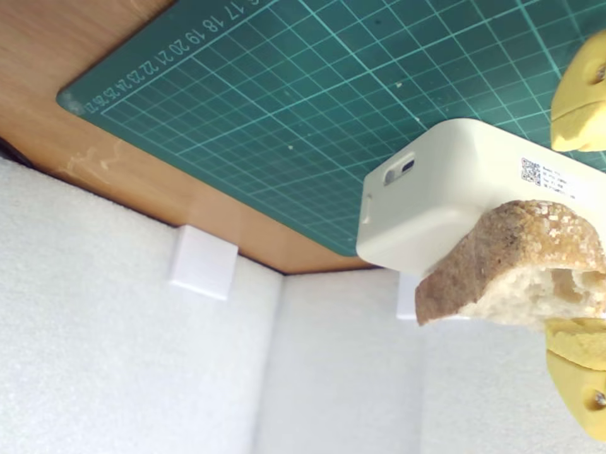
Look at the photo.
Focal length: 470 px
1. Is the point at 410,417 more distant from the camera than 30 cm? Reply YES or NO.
YES.
